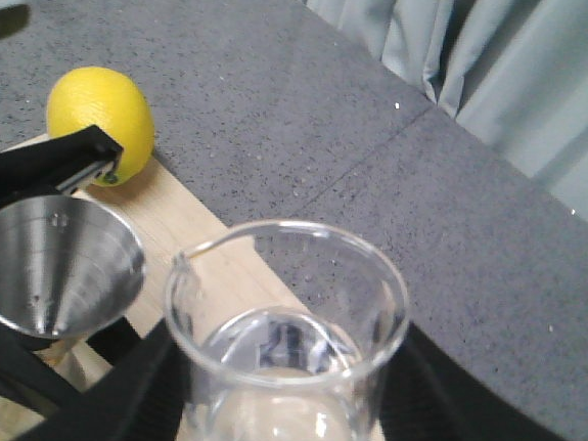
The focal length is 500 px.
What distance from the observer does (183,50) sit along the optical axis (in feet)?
1.598

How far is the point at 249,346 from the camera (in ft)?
0.442

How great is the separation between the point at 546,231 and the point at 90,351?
0.431 m

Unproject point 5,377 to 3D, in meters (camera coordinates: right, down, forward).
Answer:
(-0.088, 0.048, 0.153)

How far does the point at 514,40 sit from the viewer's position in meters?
0.485

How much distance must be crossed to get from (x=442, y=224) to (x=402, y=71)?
0.216 metres

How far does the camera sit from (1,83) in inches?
15.35

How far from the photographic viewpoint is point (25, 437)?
0.230ft

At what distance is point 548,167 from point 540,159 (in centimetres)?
1.3

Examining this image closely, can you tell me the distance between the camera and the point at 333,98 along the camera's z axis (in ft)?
1.705

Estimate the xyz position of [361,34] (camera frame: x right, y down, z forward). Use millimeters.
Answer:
(79, -218, 587)

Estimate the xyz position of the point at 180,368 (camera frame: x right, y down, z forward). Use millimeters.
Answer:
(-24, 31, 105)

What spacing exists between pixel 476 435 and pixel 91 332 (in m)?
0.112

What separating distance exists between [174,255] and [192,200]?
0.049m

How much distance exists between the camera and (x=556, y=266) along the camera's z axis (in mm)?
474

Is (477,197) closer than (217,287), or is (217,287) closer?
(217,287)

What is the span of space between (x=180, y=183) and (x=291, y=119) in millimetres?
157

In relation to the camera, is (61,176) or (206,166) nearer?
(61,176)

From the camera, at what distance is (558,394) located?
38.6cm

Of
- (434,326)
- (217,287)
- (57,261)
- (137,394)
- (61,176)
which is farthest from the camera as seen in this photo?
(434,326)

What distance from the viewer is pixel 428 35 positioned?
20.71 inches

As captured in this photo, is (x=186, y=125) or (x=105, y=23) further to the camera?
(x=105, y=23)

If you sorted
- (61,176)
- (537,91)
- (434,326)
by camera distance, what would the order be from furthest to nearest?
(537,91) → (434,326) → (61,176)
